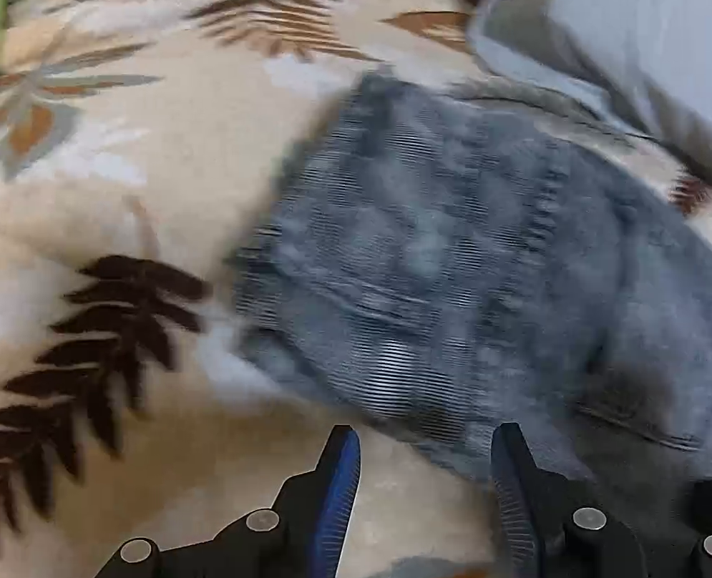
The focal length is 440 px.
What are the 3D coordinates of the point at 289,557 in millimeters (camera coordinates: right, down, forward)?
(-14, 50, 72)

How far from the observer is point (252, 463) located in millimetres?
162

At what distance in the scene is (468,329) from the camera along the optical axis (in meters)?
0.153

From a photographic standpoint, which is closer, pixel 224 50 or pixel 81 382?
pixel 81 382

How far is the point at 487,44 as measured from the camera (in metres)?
0.305

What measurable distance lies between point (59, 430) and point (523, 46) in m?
0.377

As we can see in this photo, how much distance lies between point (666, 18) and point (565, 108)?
114mm

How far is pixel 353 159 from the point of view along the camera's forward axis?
0.595 feet

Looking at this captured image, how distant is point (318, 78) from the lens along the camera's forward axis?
0.263 m

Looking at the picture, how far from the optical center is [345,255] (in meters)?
0.161

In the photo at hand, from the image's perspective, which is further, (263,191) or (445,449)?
(263,191)

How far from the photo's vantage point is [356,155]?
0.182 metres

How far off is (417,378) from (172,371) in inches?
3.96

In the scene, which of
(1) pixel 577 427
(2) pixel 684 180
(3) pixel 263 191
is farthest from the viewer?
(2) pixel 684 180

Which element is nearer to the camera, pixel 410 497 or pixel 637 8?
pixel 410 497

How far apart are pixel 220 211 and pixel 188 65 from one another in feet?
0.392

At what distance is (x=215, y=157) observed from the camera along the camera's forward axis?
0.726 feet

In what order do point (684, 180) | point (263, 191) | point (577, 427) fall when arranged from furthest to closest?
point (684, 180) > point (263, 191) > point (577, 427)

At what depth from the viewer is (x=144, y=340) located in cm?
17.4

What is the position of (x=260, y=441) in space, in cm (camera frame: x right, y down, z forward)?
(-3.9, 6.0, 16.7)

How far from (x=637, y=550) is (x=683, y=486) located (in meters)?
0.127

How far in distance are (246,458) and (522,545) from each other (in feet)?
0.383

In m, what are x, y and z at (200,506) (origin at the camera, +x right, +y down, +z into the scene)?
(-0.063, 0.081, 0.149)
